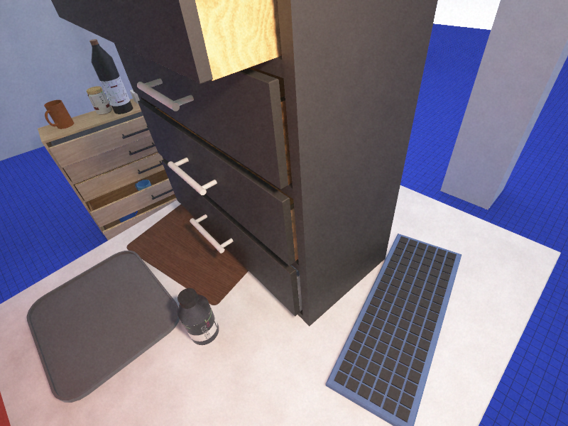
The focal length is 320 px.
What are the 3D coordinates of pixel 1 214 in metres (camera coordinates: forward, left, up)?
(1.993, 1.747, -0.011)

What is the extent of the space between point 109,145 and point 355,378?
1.482 meters

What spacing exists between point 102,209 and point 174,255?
3.577 ft

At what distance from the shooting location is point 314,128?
0.333 meters

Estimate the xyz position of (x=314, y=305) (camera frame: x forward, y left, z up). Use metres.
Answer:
(0.552, -0.053, -0.158)

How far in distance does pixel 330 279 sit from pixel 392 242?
0.773ft

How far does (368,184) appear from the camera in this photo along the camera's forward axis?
0.471 metres

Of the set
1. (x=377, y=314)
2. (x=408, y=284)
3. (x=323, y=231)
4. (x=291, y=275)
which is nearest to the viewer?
(x=323, y=231)

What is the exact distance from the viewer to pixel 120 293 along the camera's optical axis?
2.167ft

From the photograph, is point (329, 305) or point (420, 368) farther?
point (329, 305)

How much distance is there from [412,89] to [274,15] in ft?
0.771

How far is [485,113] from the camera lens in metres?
1.443

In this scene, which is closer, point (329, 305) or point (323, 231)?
point (323, 231)

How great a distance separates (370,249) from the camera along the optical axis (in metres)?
0.599

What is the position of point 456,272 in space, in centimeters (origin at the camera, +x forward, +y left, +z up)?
(62.4, -33.3, -11.5)

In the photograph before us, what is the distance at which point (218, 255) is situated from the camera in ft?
2.355

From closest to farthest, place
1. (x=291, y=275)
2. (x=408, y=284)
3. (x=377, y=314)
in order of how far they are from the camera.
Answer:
(x=291, y=275) → (x=377, y=314) → (x=408, y=284)

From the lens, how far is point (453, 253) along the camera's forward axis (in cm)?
65.2

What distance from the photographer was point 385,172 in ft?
1.599

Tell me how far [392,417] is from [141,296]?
0.496 m

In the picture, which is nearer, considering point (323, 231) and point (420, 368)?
point (323, 231)

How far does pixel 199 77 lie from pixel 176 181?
21.18 inches

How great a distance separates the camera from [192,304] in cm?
50.9
